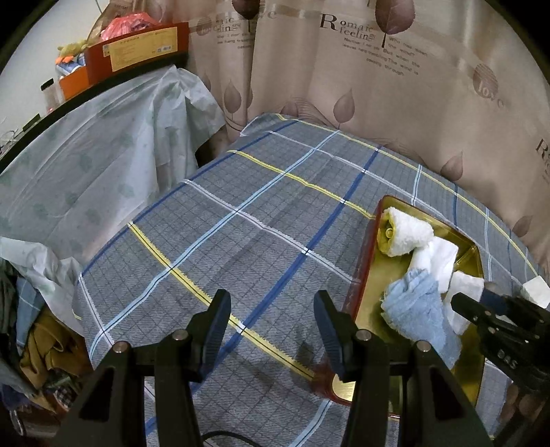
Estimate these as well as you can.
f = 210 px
What's the distance between the grey plaid bedsheet at pixel x=257, y=213 and the gold tin tray at pixel x=364, y=261? Reply in plain English.
The distance from the grey plaid bedsheet at pixel x=257, y=213 to the gold tin tray at pixel x=364, y=261 is 14.3 cm.
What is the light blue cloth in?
It is in the open container with the gold-coloured inside.
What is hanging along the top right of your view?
A beige curtain with printed leaves and writing
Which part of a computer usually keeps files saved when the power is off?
The storage drive
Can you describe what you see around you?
I see a wide surface covered with a grey plaid cloth, with a gold-lined container of white and light blue cloths on it. A beige curtain hangs behind it, and a ledge draped in pale sheeting holds a red box on the left. Dark gripper fingers show at the bottom, and a black robotic hand is at the right edge.
